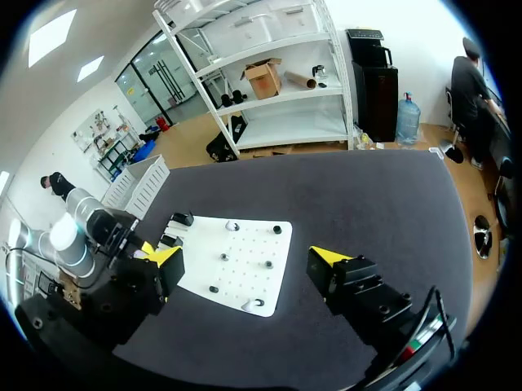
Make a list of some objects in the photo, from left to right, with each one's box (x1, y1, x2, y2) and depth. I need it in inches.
white plastic basket: [102, 155, 170, 220], 17.5 in
white pegboard: [165, 216, 292, 317], 10.4 in
black bag: [206, 116, 246, 162], 70.7 in
white metal shelf: [217, 77, 343, 116], 44.3 in
white metal shelf: [237, 112, 347, 150], 57.6 in
cardboard box: [239, 150, 254, 160], 69.6 in
cardboard box: [240, 58, 281, 99], 40.5 in
cardboard box: [254, 147, 272, 158], 65.5 in
cardboard box: [272, 144, 294, 156], 62.0 in
brown cardboard tube: [284, 71, 316, 89], 40.8 in

